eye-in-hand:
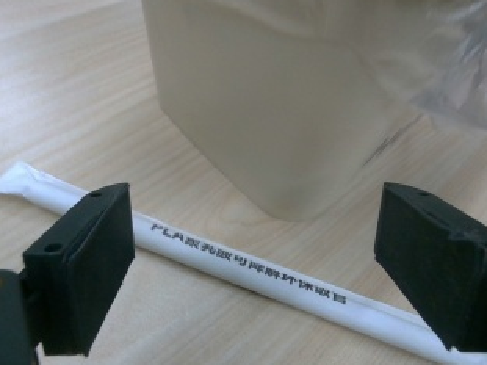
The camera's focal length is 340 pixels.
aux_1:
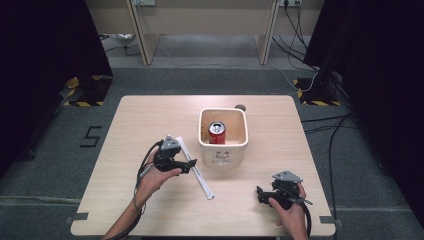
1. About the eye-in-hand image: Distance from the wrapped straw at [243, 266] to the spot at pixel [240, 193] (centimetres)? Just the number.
4.8
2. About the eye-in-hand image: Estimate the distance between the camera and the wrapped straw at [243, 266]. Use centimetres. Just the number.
16.7
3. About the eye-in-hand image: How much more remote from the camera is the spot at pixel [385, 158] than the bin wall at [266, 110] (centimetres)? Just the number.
9.2
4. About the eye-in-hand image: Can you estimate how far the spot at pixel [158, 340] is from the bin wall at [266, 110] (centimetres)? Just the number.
11.2
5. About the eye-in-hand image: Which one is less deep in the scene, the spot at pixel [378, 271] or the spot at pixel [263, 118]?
spot at pixel [263, 118]
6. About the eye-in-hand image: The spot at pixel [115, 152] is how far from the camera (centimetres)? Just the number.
20.4
